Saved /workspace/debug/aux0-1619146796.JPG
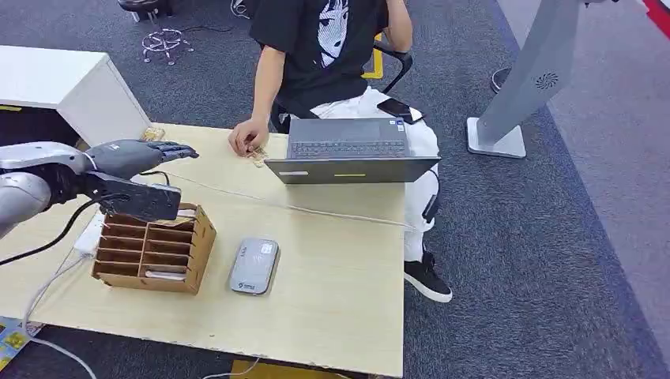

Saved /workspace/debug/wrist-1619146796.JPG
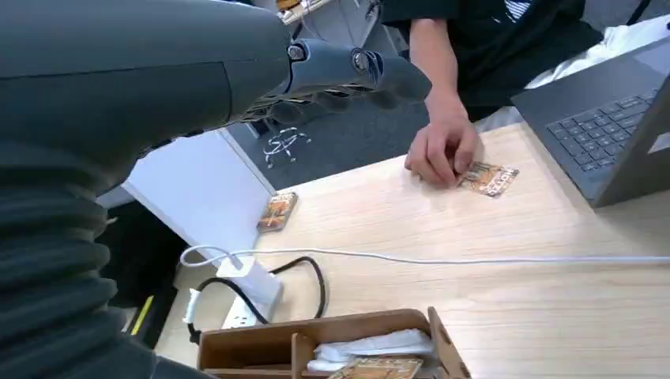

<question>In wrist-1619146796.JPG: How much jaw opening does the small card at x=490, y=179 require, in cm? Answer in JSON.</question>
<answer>{"result_cm": 6.0}</answer>
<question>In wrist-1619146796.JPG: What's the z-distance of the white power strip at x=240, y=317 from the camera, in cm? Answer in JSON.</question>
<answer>{"result_cm": 41.9}</answer>
